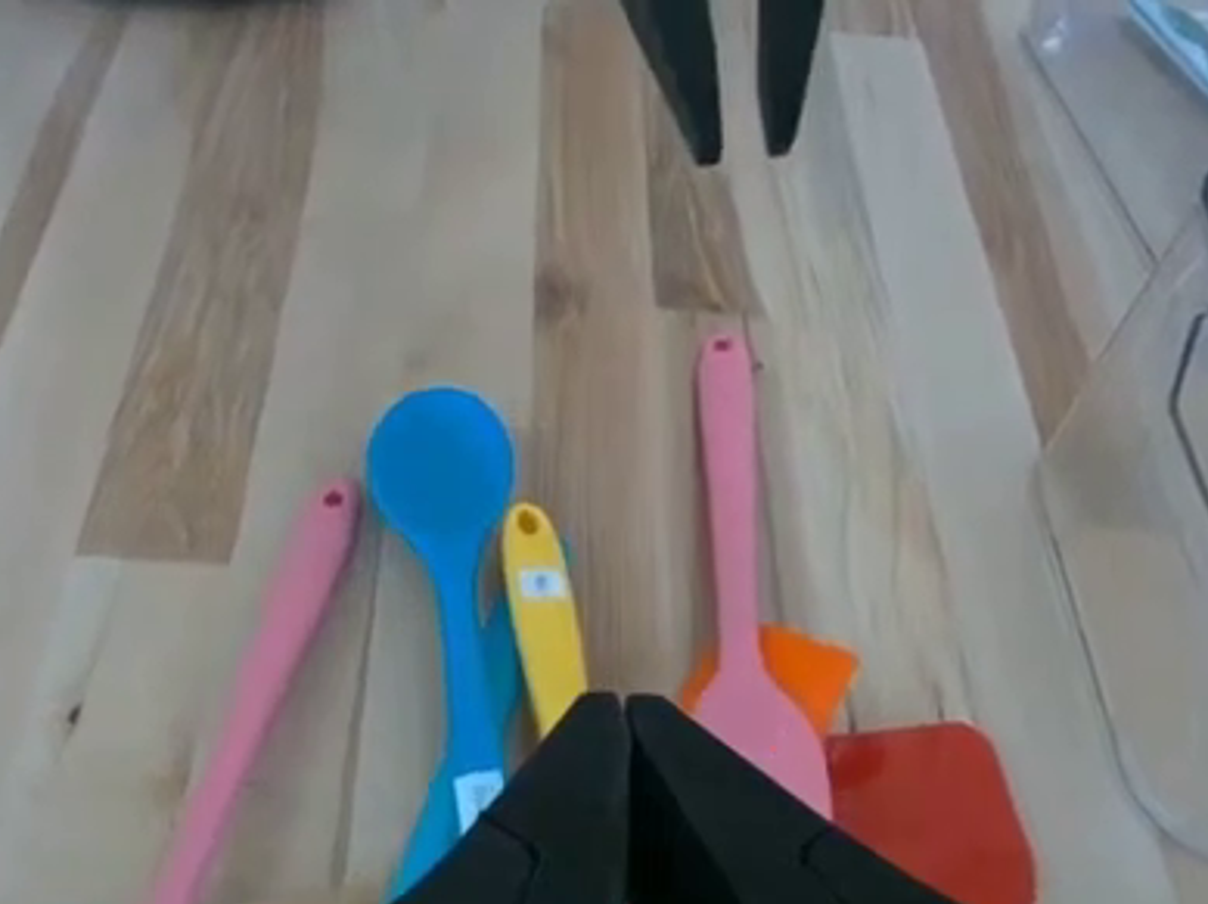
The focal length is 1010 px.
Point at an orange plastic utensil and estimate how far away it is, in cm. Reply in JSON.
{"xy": [917, 775], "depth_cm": 27.1}
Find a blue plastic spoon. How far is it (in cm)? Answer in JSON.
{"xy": [442, 452], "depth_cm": 30.6}
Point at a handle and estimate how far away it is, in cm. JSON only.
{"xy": [725, 352], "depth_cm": 34.8}
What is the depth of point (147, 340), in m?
0.34
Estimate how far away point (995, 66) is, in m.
0.46
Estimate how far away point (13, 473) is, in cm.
30.9
